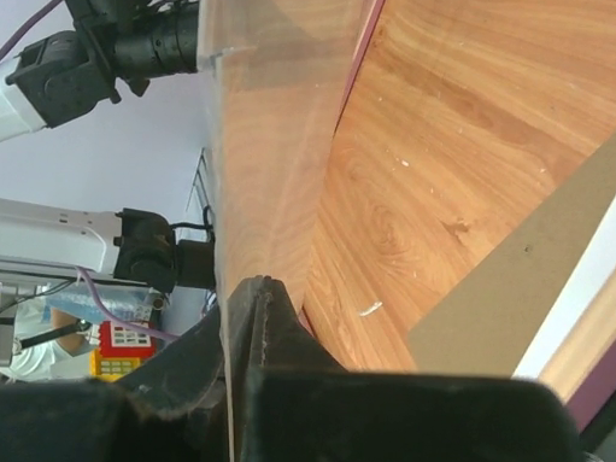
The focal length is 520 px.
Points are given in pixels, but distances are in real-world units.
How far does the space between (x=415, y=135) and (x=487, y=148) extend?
0.071 metres

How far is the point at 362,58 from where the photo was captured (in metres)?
0.439

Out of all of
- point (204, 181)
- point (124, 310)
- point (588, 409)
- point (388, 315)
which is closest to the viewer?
point (588, 409)

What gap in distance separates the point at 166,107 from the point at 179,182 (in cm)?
14.5

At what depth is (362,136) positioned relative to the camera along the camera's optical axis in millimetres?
422

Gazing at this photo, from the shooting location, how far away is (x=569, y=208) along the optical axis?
9.37 inches

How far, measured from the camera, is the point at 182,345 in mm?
92

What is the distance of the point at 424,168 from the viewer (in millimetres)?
342

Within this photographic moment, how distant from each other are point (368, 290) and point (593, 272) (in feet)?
0.587

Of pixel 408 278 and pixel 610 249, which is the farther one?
pixel 408 278

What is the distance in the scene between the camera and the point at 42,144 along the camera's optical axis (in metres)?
0.836

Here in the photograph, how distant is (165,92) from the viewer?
857 millimetres

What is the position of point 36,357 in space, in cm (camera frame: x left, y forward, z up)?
(59.6, 109.3, -27.8)

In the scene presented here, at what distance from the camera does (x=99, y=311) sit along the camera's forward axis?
1.039m

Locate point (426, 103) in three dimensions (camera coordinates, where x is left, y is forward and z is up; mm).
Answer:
(-79, 353, 86)

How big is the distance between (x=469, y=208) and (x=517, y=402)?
0.913 feet

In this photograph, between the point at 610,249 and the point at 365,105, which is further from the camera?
the point at 365,105
